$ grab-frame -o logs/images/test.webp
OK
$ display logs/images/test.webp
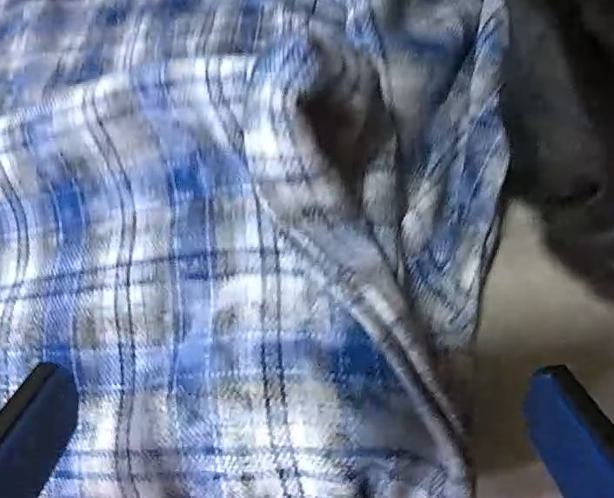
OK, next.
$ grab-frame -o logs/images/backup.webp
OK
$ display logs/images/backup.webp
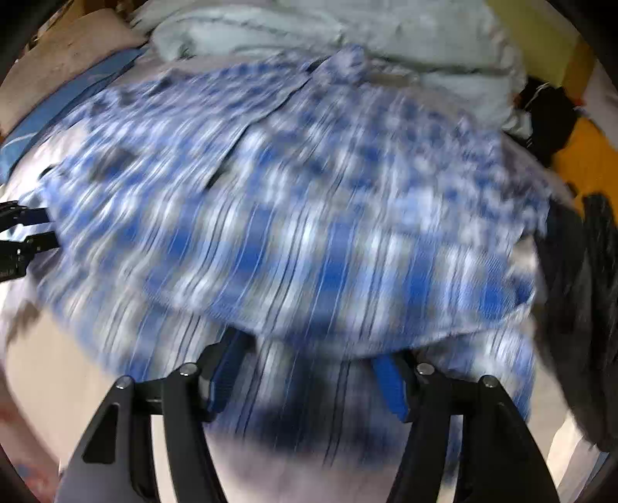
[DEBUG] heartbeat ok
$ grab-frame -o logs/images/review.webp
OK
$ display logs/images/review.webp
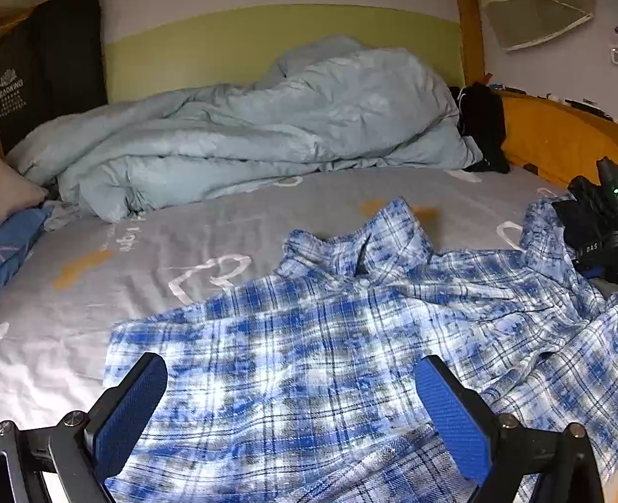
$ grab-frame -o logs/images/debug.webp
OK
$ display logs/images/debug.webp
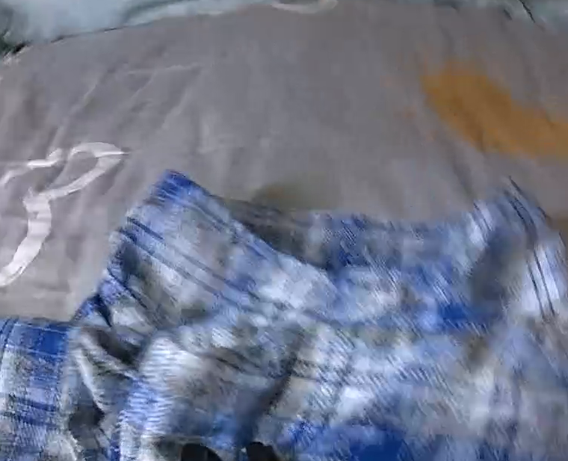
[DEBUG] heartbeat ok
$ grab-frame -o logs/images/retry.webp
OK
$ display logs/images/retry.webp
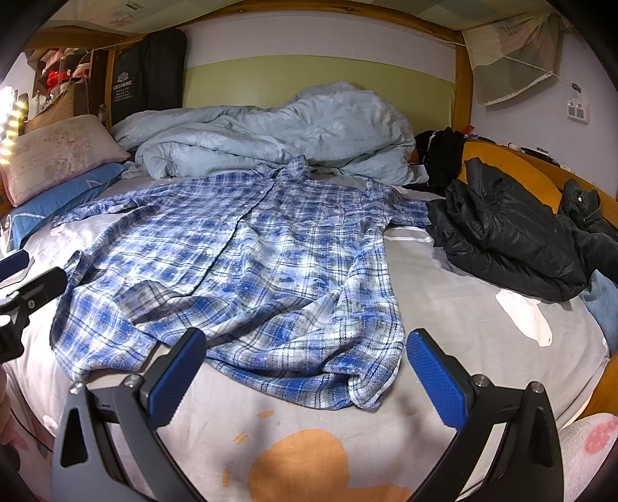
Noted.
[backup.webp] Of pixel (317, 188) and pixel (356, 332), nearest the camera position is pixel (356, 332).
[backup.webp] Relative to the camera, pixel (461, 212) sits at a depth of 17.1 centimetres.
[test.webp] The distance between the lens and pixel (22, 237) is 16.0 centimetres.
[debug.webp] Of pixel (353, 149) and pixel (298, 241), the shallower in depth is pixel (298, 241).
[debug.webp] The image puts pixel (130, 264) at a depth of 16.5 centimetres.
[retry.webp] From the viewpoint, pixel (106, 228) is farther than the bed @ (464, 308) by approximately 9.5 centimetres.
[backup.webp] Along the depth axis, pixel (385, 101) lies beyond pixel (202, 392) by 23.3 centimetres.
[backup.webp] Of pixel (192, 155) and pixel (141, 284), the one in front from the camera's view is pixel (141, 284).
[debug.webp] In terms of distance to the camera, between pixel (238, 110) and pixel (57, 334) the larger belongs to pixel (238, 110).
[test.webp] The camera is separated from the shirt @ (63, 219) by 15.7 centimetres.
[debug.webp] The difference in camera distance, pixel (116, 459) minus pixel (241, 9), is -35.0 centimetres.
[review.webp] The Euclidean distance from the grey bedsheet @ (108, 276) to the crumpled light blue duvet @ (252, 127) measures 46.0 centimetres.
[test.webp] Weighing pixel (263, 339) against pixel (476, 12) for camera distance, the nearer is pixel (263, 339).
